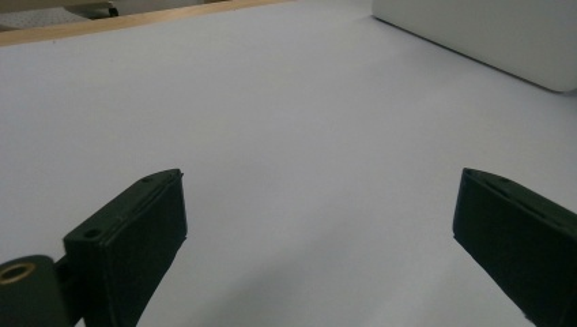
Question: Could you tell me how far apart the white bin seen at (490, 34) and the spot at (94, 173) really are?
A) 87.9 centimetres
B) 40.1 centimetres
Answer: B) 40.1 centimetres

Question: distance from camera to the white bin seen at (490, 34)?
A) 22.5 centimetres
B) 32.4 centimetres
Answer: B) 32.4 centimetres

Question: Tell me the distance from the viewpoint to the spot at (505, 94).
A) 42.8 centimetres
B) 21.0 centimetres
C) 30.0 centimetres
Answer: C) 30.0 centimetres

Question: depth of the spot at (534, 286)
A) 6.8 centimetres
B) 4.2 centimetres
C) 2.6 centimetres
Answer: A) 6.8 centimetres

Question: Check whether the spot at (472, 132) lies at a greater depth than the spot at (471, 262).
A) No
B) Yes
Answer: B) Yes

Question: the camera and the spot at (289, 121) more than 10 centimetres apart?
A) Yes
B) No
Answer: A) Yes

